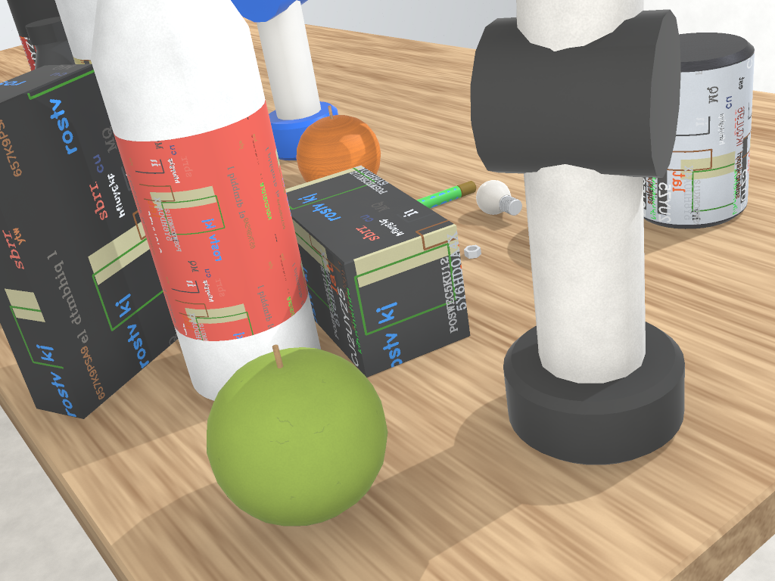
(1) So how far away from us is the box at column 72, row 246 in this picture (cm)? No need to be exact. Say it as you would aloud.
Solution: Forty-seven centimetres
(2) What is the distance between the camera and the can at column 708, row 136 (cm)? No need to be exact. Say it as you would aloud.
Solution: Fifty-four centimetres
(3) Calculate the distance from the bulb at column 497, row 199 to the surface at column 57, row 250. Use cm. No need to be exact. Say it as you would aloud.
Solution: Thirty centimetres
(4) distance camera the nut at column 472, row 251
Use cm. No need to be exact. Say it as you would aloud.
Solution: Fifty-eight centimetres
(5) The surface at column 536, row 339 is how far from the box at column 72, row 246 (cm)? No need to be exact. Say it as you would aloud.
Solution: Twenty-five centimetres
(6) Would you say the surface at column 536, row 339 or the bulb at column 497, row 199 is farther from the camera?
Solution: The bulb at column 497, row 199
